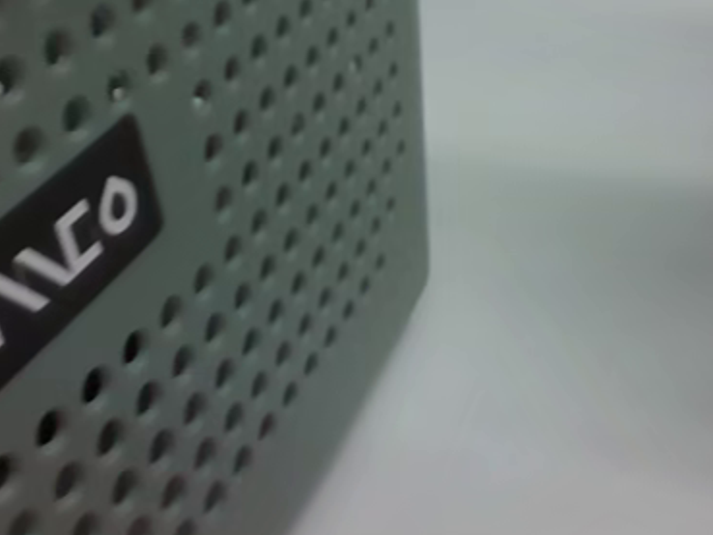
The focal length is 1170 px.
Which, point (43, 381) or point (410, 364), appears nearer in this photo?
point (43, 381)

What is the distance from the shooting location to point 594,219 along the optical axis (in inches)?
14.15

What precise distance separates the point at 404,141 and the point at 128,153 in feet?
0.384

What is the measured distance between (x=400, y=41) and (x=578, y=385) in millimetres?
96

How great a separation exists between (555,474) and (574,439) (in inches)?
0.48

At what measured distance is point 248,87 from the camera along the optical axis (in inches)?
8.25

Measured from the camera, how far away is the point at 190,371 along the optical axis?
0.205 metres

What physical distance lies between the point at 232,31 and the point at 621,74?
0.898 feet

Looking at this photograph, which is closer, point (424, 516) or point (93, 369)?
point (93, 369)

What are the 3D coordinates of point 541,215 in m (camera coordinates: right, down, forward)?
(0.058, -0.016, 0.365)

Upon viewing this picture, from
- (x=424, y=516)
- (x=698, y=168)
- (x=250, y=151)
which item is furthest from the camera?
(x=698, y=168)

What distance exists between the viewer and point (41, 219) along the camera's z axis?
6.48 inches

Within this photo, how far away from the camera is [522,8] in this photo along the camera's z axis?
517 millimetres

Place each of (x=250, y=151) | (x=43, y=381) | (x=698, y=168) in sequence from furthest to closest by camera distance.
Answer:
(x=698, y=168) → (x=250, y=151) → (x=43, y=381)

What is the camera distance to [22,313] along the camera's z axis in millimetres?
164

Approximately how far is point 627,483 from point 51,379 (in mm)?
143

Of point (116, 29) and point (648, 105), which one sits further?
point (648, 105)

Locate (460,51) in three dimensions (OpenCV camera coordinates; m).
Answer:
(0.043, -0.090, 0.485)

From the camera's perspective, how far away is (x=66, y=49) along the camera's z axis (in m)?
0.164

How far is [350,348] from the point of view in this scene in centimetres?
27.0

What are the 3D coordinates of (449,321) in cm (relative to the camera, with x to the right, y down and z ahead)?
(2.5, 1.5, 32.4)

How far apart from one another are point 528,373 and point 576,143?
0.127m

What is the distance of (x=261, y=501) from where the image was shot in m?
0.238
